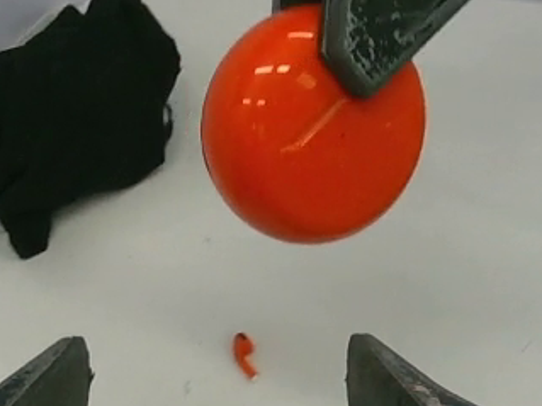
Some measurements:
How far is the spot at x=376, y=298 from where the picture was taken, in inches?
~17.5 in.
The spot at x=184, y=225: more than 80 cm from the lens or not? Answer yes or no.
No.
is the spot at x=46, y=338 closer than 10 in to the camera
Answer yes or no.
No.
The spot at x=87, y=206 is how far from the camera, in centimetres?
~54.1 cm.
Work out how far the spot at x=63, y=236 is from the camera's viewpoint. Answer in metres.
~0.520 m.
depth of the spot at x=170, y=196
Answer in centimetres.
~53.8 cm.
